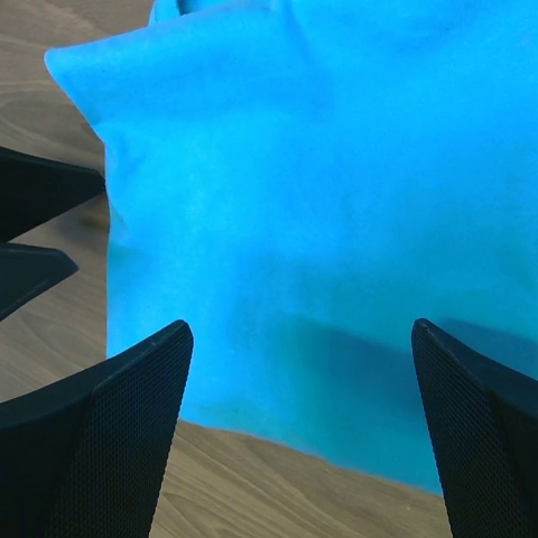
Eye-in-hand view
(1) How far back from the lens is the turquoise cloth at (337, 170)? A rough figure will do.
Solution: 174 millimeters
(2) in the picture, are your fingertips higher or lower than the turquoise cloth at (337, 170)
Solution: lower
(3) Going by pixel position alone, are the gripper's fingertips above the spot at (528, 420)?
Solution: yes
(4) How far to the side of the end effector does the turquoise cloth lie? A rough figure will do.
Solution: right by 15 millimeters
